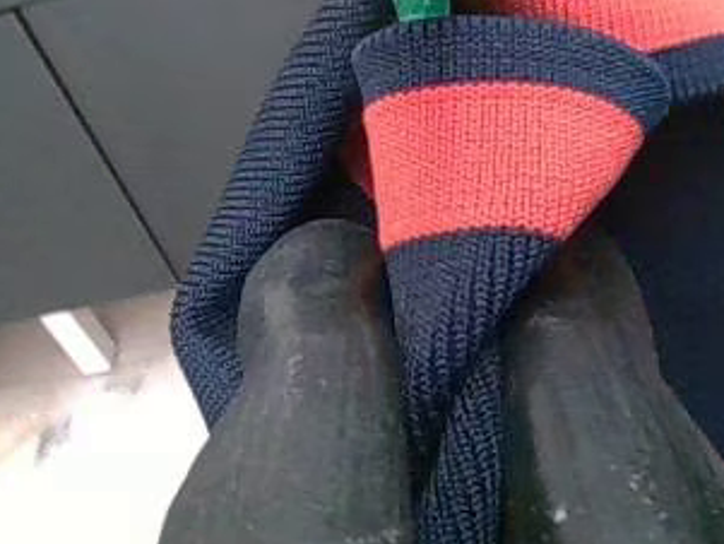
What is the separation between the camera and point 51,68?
0.718 metres

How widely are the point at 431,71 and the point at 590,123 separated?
0.043ft

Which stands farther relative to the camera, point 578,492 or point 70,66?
point 70,66

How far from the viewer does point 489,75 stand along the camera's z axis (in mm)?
74

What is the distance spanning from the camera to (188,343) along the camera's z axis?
0.362ft

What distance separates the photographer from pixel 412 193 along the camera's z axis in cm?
7.5

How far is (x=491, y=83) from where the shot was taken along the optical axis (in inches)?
2.92

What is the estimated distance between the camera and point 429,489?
0.070 meters

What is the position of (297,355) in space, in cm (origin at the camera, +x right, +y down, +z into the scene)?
(-0.4, 0.6, 6.8)

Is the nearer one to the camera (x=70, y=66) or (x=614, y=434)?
(x=614, y=434)

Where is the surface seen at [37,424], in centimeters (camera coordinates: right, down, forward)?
(-38.0, 17.8, 114.2)

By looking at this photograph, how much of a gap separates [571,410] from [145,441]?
3.484 feet

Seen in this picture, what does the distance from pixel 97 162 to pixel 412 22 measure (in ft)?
2.453

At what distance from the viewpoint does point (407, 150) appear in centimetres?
7.6

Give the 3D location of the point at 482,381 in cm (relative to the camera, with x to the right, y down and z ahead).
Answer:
(0.9, 0.8, 7.2)

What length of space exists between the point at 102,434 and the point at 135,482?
0.087m

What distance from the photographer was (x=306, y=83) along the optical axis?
0.090 metres

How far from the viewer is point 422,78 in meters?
0.076

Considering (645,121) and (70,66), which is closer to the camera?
(645,121)

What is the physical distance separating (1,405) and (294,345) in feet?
3.945
